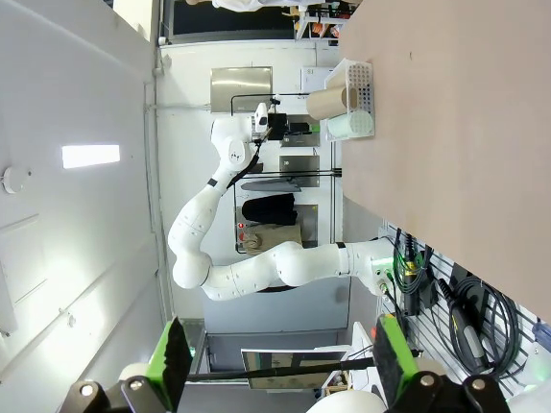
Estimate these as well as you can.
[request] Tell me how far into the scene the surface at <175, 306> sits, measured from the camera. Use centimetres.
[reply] 417.9 cm
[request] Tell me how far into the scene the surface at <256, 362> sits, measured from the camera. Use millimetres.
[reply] 1030 mm
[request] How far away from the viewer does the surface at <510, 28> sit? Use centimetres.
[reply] 31.1 cm
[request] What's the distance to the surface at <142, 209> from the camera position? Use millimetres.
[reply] 3582 mm
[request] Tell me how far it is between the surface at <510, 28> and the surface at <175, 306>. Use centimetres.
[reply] 442.3 cm
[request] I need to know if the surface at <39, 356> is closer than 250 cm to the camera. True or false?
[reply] True
